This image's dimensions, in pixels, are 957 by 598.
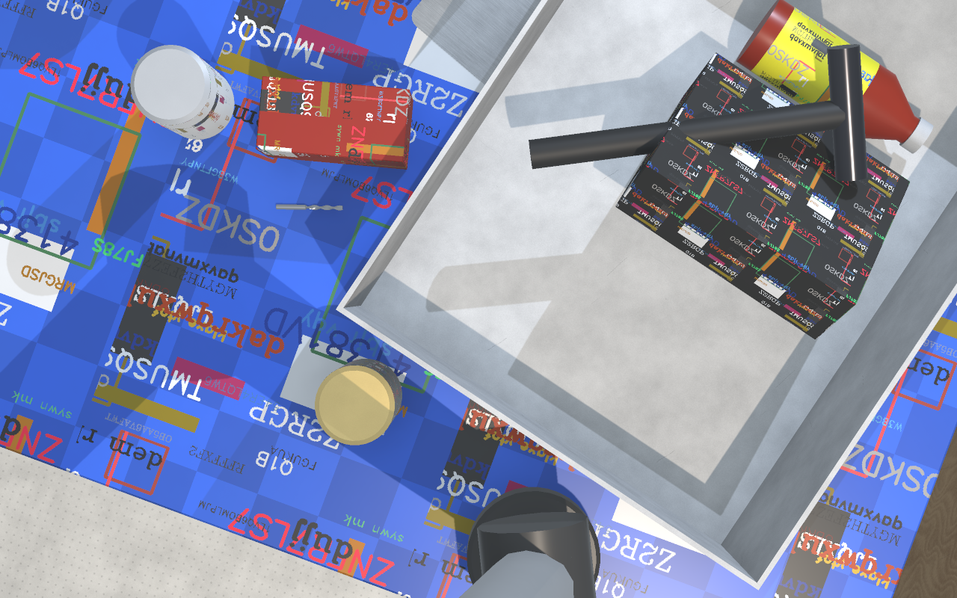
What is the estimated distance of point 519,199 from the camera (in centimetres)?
128.3

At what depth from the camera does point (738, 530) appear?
1.26 m

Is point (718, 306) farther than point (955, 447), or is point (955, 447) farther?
point (955, 447)

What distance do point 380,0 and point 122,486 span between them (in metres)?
0.50

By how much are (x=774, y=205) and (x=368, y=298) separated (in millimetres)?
371

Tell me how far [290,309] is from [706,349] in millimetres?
379

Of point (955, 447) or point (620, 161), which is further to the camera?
point (955, 447)

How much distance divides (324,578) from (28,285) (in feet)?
2.82

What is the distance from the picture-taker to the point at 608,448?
1284 mm

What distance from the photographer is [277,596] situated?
2.02 meters

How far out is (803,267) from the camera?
3.752 ft

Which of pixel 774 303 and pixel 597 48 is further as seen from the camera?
pixel 597 48

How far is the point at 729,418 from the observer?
128.4cm

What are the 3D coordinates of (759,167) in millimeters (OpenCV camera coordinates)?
(234, -110, 1181)

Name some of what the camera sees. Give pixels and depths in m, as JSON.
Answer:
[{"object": "hammer", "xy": [739, 126], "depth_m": 1.170}]

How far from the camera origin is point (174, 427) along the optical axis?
4.222 feet

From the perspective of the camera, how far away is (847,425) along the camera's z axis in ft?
3.78

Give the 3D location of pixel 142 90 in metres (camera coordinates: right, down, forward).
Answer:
(-0.276, -0.171, 1.163)
